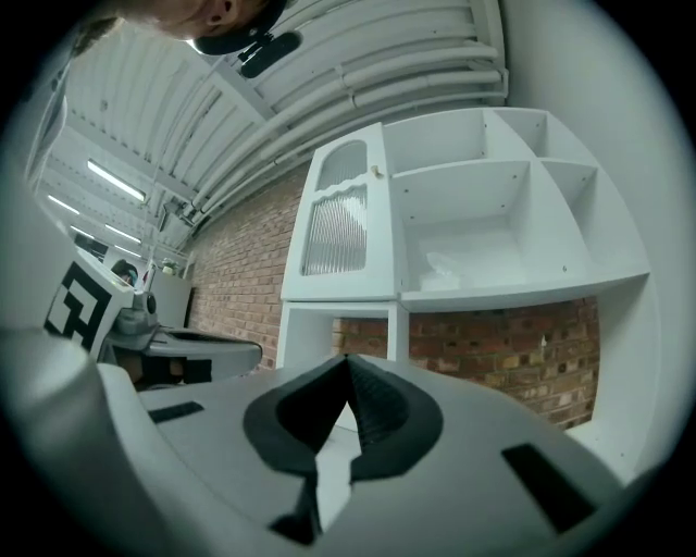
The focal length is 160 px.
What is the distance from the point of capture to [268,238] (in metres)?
1.061

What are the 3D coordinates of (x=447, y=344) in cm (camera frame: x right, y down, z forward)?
(31.5, 20.9, 45.3)

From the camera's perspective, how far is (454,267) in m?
0.457

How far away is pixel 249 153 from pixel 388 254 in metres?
1.961

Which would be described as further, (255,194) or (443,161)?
(255,194)

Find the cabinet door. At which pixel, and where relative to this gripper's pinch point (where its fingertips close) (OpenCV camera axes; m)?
(339,234), offset (-0.013, -0.159, 0.284)

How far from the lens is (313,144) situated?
1031 mm

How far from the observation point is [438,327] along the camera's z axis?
0.480m

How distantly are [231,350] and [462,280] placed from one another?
549 mm

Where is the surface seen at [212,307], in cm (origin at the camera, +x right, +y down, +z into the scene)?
(-118.6, 25.6, 119.3)

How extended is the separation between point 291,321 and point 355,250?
24.0 cm

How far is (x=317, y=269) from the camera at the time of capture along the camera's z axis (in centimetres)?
38.9

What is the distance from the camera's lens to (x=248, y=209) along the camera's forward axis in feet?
4.634

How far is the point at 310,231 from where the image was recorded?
44.4cm

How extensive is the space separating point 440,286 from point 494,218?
1.025ft

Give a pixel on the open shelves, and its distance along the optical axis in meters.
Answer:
(489, 218), 0.435 meters

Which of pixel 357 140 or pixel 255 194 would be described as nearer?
pixel 357 140

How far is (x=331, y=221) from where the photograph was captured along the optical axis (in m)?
0.419

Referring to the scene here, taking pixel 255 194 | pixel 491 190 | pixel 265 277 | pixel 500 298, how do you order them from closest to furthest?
pixel 500 298
pixel 491 190
pixel 265 277
pixel 255 194

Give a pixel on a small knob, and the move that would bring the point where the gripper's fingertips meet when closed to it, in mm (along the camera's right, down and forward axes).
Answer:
[376, 171], offset (81, -327, 268)
